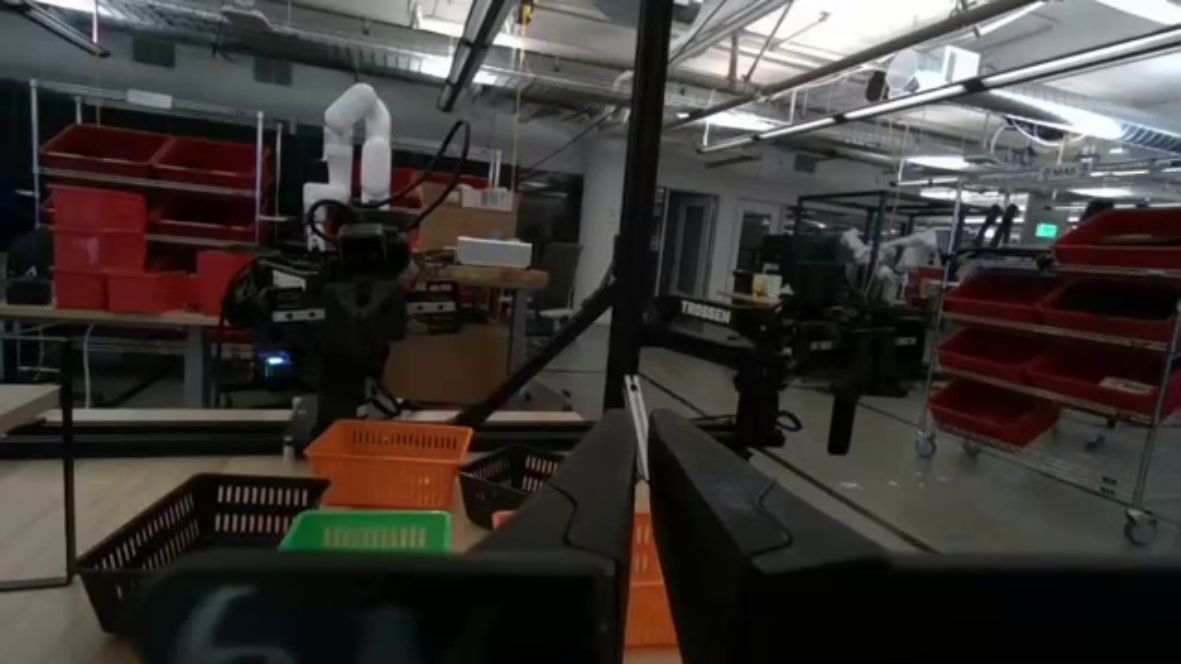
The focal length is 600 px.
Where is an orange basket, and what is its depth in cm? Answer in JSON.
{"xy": [388, 462], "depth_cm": 60.8}
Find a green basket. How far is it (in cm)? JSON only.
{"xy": [325, 528], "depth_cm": 45.6}
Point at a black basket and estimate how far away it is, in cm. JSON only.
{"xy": [227, 509], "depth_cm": 51.4}
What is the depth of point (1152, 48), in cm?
308.0
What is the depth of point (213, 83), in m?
3.977
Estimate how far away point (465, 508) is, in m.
0.629
